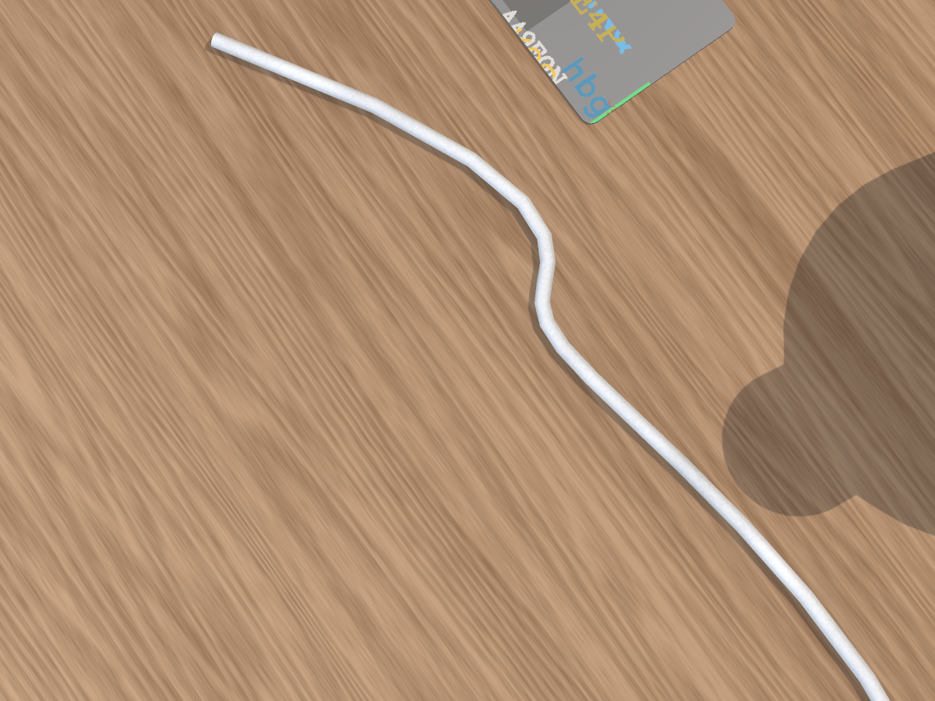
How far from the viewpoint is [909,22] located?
36.7 cm

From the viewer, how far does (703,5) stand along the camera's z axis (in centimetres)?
36.7

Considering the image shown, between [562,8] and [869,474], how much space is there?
15.7 centimetres

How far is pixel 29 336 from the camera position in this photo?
35.2cm

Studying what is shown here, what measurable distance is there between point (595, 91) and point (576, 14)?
0.078 ft

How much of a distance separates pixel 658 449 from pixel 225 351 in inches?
4.77

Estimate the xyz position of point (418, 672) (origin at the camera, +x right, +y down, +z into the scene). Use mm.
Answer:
(-13, 85, 338)

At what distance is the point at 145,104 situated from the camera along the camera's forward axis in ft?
1.189

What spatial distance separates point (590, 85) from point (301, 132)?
0.083 m

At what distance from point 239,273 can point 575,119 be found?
0.342 feet

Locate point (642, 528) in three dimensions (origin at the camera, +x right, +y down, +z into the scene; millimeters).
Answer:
(47, 48, 344)

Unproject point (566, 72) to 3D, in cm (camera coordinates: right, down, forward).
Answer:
(2.8, -7.9, 36.3)

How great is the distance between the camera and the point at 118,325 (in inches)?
13.87

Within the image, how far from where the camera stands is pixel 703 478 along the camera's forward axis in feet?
1.123

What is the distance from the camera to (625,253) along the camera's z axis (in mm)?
356

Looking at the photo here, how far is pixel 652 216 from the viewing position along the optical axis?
35.8 cm

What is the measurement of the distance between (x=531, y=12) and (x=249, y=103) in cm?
8.5

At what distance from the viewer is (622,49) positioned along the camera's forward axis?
36.5cm
